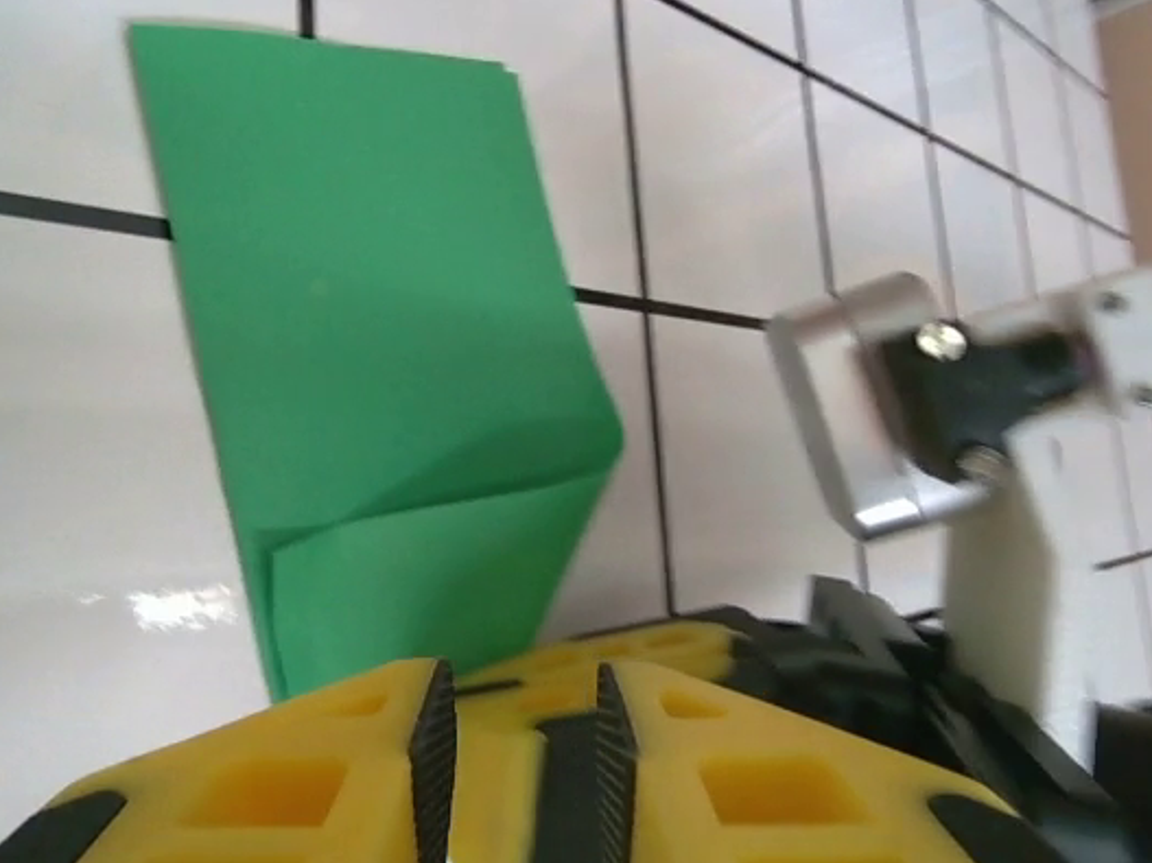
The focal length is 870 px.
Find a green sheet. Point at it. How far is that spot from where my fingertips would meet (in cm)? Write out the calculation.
Where the fingertips would meet: at (527, 699), depth: about 9.4 cm
Green sheet: at (414, 414), depth: about 18.2 cm
Forward = object depth - fingertip depth = 18.2 - 9.4 = 8.8 cm
Right of the fingertips: about -2.2 cm
Down from the fingertips: about -2.8 cm
Total distance = sqrt(forward^2 + right^2 + down^2) = sqrt(8.8^2 + (-2.2)^2 + (-2.8)^2) = 9.5 cm
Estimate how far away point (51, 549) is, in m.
0.135
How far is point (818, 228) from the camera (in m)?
0.305
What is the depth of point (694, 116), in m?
0.266
